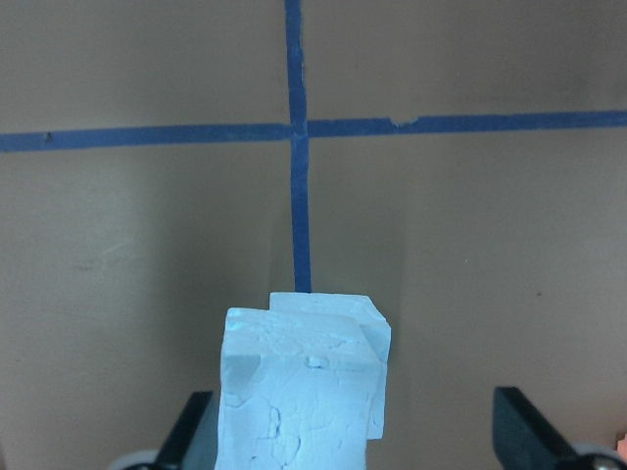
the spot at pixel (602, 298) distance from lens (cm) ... 31.7
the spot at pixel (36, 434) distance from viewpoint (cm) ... 29.9
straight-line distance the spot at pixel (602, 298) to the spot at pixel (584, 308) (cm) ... 1.5
